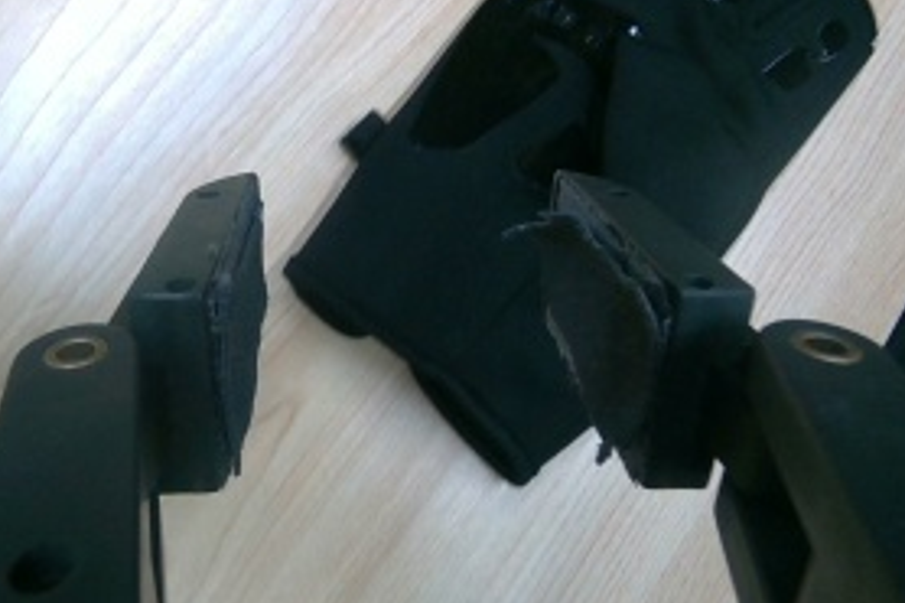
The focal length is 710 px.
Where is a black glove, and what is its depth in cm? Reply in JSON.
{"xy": [659, 57], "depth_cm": 19.7}
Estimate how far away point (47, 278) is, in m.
0.177
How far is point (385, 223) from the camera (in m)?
0.175
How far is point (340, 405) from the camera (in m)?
0.179
